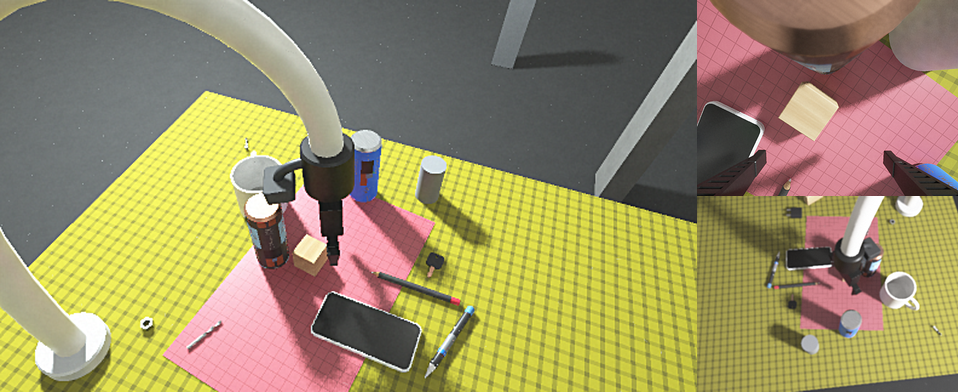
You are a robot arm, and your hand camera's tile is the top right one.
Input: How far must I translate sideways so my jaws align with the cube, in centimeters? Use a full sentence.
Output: With respect to the gripper tips, the lateral displacement of the cube is 1.4 centimeters to the left.
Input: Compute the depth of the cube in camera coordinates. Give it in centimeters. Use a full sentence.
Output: The range from the camera to the cube is 12.2 centimeters.
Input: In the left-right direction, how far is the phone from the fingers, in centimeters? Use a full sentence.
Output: Laterally, the phone lies away from the gripper tips by 12.1 centimeters to the left.
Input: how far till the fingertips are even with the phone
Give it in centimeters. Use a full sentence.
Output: Moving straight along its axis, the tool tip reaches the level of the phone after 4.5 centimeters.
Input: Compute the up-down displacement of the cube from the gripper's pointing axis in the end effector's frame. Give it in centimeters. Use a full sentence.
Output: According to the wrist camera, the cube sits relative to the claw's center line at 3.9 centimeters up.
